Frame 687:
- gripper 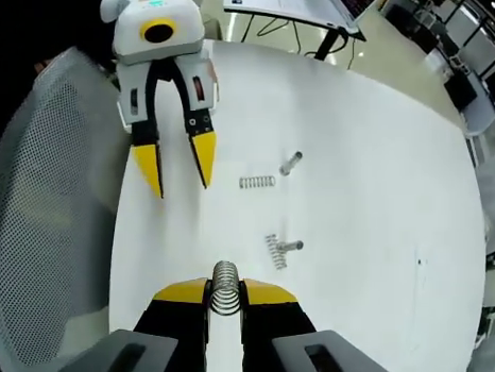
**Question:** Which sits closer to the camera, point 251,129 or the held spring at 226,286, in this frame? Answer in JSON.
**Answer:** {"answer": "held spring at 226,286"}

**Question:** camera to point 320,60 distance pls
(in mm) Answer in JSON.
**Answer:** {"answer_mm": 486}

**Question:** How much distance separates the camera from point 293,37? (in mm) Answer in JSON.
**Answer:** {"answer_mm": 1714}

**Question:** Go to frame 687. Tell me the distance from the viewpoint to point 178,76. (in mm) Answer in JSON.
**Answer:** {"answer_mm": 183}

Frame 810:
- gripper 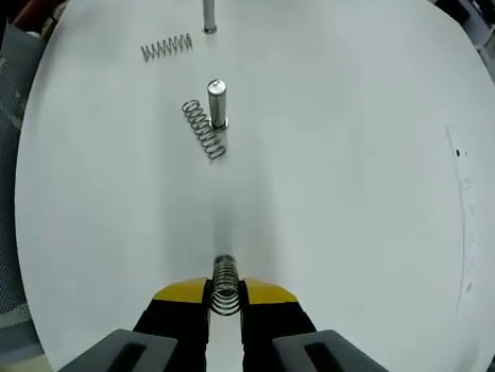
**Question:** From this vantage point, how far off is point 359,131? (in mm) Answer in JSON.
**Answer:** {"answer_mm": 200}

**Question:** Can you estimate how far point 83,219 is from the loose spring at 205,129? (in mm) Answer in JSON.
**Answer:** {"answer_mm": 135}

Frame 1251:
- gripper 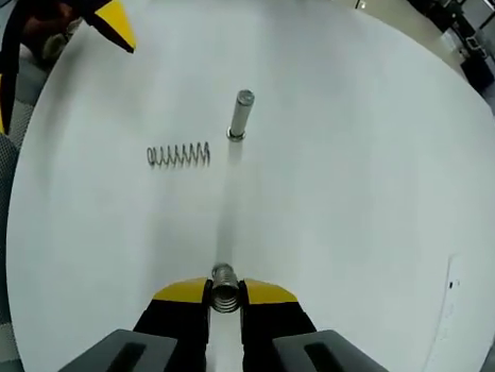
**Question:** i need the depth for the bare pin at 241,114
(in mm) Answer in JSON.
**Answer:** {"answer_mm": 155}

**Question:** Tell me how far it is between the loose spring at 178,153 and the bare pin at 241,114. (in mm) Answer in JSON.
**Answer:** {"answer_mm": 65}

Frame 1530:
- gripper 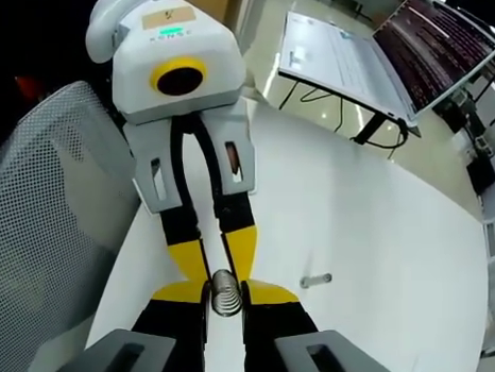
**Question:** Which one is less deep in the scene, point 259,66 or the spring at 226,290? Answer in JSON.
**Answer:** {"answer": "spring at 226,290"}

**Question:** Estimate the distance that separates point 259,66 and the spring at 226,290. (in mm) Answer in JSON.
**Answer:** {"answer_mm": 2154}

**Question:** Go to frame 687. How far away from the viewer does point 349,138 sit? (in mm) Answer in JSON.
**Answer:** {"answer_mm": 415}

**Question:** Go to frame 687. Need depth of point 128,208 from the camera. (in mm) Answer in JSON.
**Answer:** {"answer_mm": 285}

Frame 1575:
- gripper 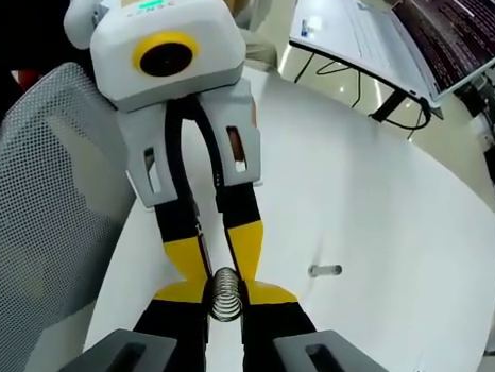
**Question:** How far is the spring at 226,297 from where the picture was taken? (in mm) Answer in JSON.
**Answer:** {"answer_mm": 106}

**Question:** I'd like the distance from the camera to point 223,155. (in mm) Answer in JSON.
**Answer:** {"answer_mm": 127}

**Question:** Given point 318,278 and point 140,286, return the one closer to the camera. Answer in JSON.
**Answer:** {"answer": "point 140,286"}

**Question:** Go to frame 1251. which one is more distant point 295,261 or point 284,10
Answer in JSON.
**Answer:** {"answer": "point 284,10"}

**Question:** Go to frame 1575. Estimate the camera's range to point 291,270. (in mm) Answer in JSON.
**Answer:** {"answer_mm": 266}

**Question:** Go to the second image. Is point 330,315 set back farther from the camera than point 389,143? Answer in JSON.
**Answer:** {"answer": false}

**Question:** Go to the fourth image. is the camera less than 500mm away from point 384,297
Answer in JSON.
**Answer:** {"answer": true}

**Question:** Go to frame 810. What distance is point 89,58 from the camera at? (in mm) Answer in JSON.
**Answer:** {"answer_mm": 181}

